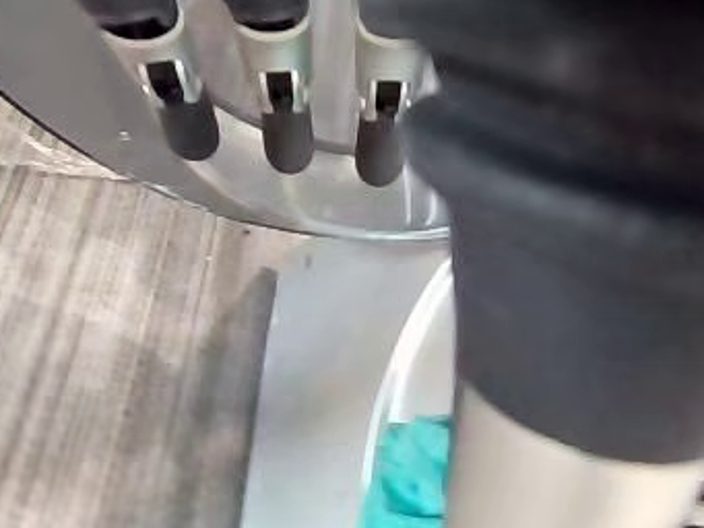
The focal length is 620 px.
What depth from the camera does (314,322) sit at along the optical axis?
24.07 inches

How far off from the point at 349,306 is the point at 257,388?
123 mm

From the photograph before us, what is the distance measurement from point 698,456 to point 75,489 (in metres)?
0.502

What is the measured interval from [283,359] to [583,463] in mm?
551

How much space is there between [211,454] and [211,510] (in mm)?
45

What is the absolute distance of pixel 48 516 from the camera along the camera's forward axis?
1.532 feet

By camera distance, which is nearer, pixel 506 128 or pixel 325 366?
pixel 506 128

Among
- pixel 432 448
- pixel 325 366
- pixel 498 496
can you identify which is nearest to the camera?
pixel 498 496

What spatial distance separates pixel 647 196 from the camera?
0.060 meters

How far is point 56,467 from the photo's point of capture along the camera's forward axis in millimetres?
481

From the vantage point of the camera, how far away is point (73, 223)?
560 millimetres

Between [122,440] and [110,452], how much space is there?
13 mm

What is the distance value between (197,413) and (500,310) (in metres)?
0.524

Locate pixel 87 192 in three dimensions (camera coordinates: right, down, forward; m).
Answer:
(-0.245, -0.066, 0.577)

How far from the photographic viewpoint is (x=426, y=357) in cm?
47.2

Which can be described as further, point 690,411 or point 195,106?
point 195,106

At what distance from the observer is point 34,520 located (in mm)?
461

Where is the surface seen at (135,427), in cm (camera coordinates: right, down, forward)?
(-18.1, 13.6, 52.3)

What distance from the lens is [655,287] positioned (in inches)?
2.47

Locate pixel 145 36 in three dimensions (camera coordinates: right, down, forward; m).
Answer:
(-0.040, -0.044, 0.121)

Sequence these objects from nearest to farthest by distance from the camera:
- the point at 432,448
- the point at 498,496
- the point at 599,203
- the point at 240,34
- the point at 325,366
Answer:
1. the point at 599,203
2. the point at 498,496
3. the point at 240,34
4. the point at 432,448
5. the point at 325,366

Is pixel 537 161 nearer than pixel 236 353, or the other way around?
pixel 537 161

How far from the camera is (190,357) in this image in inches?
22.61
